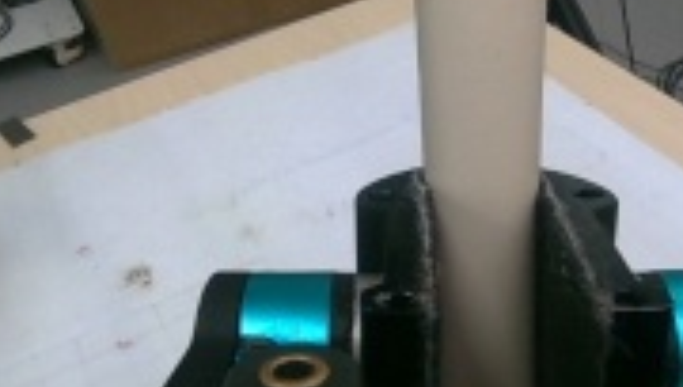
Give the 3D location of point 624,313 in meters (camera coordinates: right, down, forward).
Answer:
(0.025, 0.011, 0.072)

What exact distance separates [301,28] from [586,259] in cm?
71.2

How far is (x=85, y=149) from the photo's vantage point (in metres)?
0.646

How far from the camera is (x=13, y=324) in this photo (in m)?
0.506

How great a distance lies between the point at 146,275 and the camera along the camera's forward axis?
1.714 ft

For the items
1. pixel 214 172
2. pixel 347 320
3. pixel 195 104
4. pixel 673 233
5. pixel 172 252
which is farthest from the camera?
pixel 195 104

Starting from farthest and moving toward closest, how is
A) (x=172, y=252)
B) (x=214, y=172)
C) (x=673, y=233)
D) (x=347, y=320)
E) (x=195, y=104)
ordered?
(x=195, y=104) → (x=214, y=172) → (x=172, y=252) → (x=673, y=233) → (x=347, y=320)

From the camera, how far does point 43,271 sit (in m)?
0.542

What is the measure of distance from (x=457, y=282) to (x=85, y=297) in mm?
455

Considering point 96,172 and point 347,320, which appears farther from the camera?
point 96,172

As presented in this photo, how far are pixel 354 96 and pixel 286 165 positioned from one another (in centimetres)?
9.5

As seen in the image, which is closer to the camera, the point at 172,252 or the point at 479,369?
the point at 479,369

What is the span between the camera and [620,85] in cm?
61.1

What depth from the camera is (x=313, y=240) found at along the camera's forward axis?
0.524m

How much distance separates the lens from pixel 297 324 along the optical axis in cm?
8.1

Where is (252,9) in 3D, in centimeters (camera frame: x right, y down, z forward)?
(-22.4, -47.0, 214.4)

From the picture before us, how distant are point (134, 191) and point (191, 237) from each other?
0.245ft

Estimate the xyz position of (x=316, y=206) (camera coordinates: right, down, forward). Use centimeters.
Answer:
(-1.5, 0.9, 55.0)

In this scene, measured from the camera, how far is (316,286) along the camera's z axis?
0.084 metres

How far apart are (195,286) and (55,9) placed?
1.905 meters

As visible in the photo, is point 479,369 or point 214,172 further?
point 214,172

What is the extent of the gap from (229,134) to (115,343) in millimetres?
205

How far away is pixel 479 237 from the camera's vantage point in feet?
0.308
